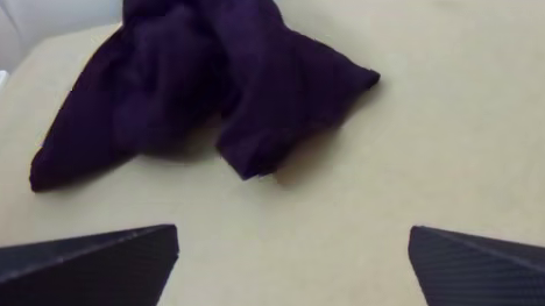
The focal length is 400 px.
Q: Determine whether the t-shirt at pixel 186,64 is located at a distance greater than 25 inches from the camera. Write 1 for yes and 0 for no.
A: 0
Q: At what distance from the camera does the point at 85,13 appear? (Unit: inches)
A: 36.0
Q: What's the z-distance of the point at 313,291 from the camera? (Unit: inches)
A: 10.7
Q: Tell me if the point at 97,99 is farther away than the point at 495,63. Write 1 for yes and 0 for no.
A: 1
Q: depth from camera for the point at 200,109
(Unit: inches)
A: 16.0
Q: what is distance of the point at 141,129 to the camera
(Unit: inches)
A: 15.4
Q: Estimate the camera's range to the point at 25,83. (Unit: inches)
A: 28.0
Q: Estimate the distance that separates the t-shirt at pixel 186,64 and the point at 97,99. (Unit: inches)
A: 4.8
